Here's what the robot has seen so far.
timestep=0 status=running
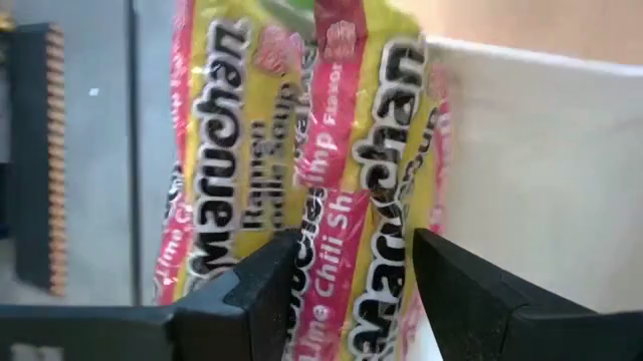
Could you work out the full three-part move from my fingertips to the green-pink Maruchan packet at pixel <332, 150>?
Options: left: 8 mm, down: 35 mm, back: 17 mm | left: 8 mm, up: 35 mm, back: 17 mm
left: 8 mm, up: 35 mm, back: 17 mm
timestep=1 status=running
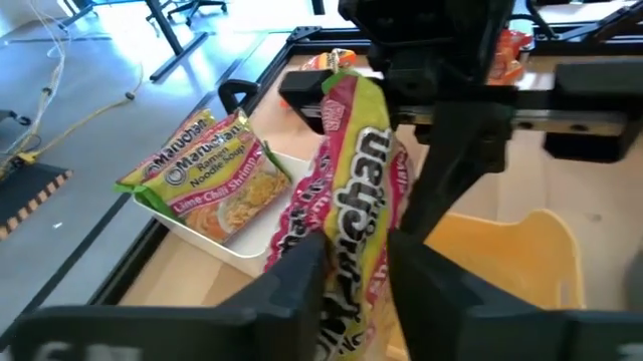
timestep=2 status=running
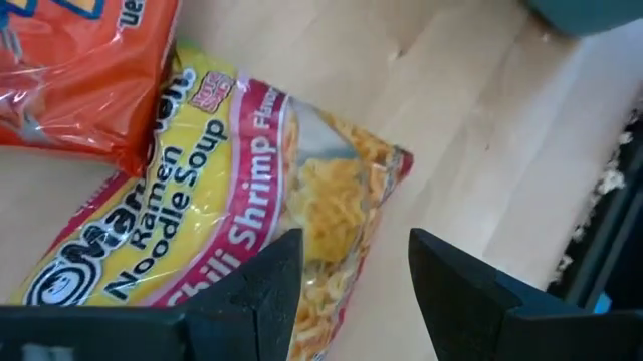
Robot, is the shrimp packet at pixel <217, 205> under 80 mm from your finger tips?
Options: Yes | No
Yes
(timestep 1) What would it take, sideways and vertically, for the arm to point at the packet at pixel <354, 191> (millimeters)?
left: 1 mm, up: 17 mm
